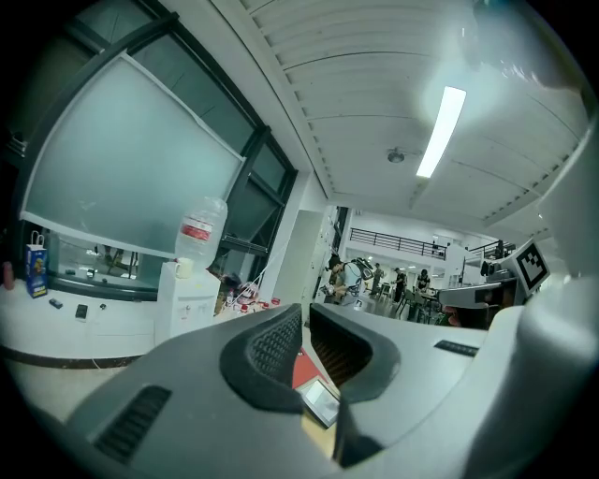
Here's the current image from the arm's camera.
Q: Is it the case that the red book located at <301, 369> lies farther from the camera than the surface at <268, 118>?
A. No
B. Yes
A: A
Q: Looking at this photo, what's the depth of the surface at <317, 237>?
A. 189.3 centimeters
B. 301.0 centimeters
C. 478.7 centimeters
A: A
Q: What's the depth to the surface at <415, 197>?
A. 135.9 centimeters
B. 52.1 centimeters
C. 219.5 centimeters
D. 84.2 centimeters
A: C
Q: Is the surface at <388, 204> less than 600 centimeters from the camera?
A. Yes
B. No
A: A
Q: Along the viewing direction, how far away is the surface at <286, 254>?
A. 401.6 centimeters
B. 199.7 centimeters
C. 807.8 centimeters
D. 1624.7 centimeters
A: B
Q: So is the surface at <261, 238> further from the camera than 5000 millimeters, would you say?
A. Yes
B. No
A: B
